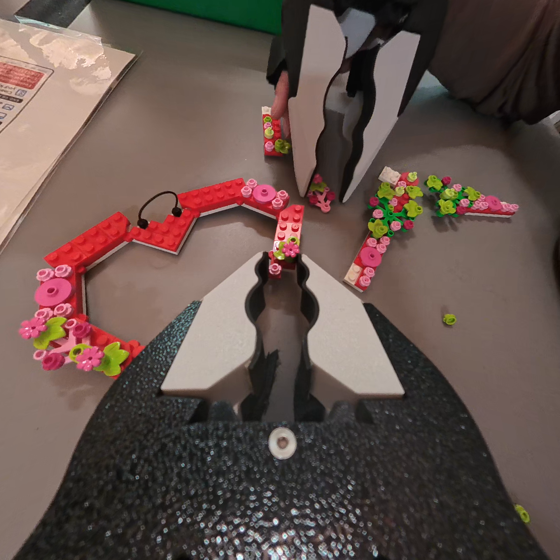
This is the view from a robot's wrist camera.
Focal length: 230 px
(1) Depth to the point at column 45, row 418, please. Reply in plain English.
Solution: It's roughly 11.4 cm from the lens.
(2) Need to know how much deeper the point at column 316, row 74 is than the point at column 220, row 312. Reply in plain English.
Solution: About 5.3 cm.
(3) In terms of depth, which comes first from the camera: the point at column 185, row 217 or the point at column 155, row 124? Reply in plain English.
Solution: The point at column 185, row 217.
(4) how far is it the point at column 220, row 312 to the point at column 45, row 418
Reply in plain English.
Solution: That's roughly 10.9 cm.
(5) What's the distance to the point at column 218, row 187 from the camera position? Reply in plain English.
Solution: Its depth is about 16.7 cm.
